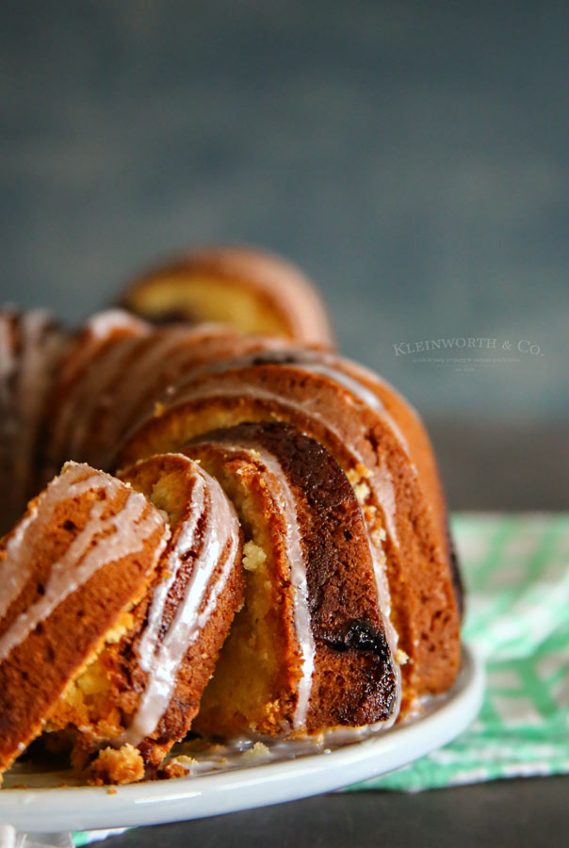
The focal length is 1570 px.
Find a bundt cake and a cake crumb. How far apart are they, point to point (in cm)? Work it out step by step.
Bundt cake: at (366, 465), depth ≈ 50.0 cm
Cake crumb: at (118, 766), depth ≈ 42.1 cm
Offset in the image plane ≈ 10.6 cm
Depth offset = 50.0 − 42.1 = 7.9 cm
Straight-line distance = √(offset in the image plane² + depth offset²) = √(10.6² + 7.9²) = 13.2 cm
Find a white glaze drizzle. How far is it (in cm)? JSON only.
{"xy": [190, 603], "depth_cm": 43.3}
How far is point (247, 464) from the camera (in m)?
0.47
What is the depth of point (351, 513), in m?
0.47
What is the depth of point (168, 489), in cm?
45.0
